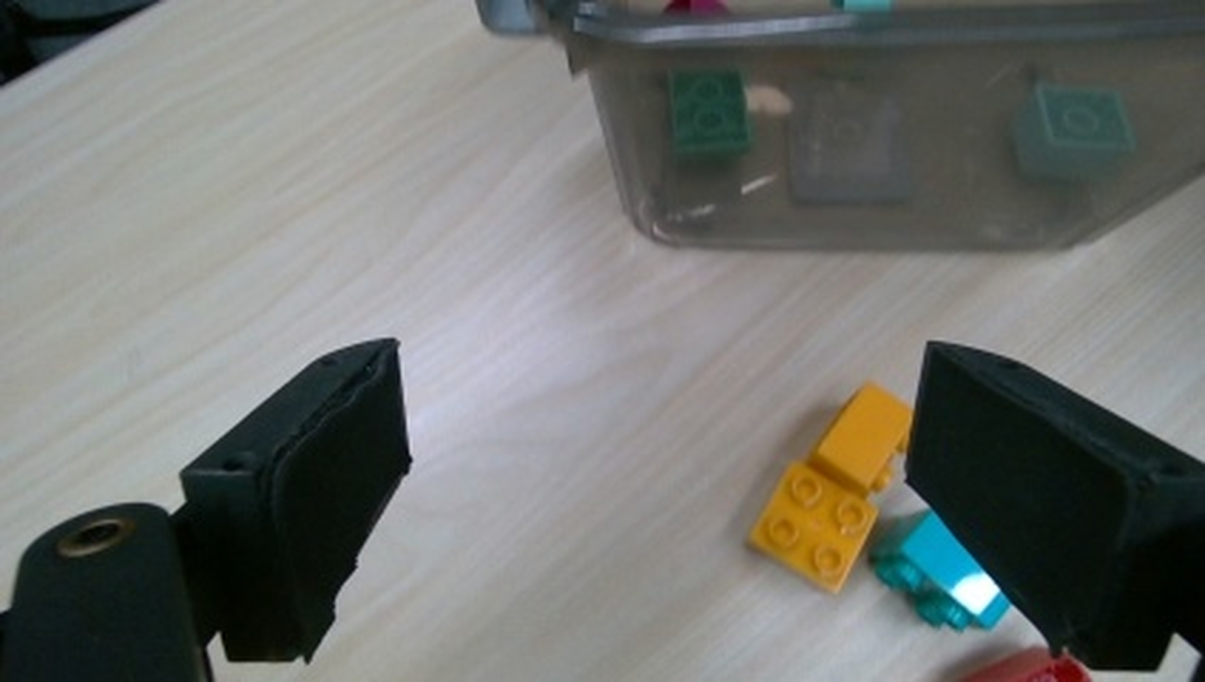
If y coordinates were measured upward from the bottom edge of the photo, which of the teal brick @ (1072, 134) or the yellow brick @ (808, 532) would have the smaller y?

The yellow brick.

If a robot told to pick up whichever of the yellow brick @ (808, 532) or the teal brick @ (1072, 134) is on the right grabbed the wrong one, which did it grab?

The yellow brick.

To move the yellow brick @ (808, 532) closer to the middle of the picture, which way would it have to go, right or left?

Left.

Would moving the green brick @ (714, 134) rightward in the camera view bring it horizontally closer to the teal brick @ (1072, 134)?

Yes.

